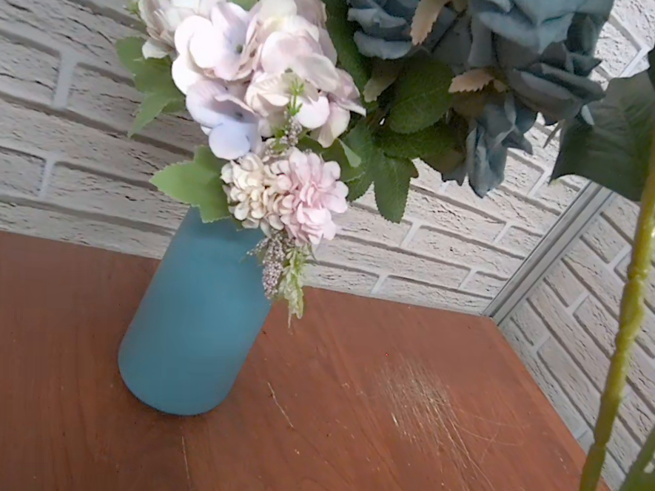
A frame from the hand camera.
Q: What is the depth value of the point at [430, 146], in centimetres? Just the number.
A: 29.8
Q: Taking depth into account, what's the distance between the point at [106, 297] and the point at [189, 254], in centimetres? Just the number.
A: 17.5
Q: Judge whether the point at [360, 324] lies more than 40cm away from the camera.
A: Yes
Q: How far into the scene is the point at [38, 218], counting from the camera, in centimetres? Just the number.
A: 52.2
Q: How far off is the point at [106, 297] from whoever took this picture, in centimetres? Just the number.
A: 48.9
